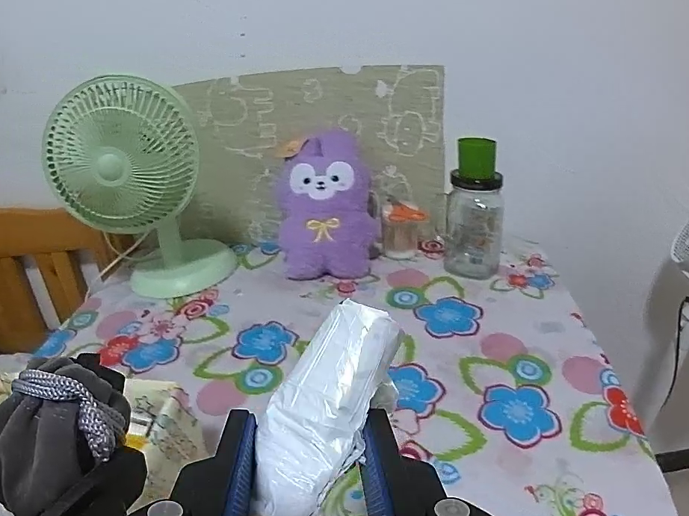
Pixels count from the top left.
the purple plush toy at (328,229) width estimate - 122 mm
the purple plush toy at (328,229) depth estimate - 614 mm
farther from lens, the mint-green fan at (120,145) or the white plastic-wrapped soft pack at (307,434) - the mint-green fan
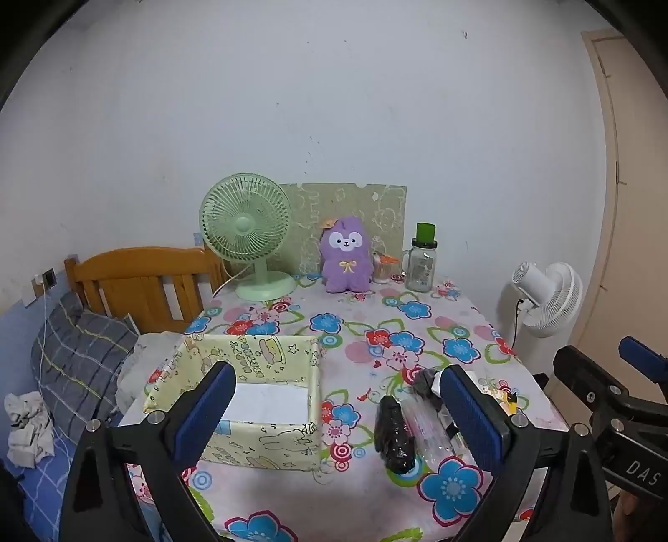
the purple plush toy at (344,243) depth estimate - 676 mm
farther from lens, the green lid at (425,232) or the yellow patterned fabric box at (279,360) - the green lid
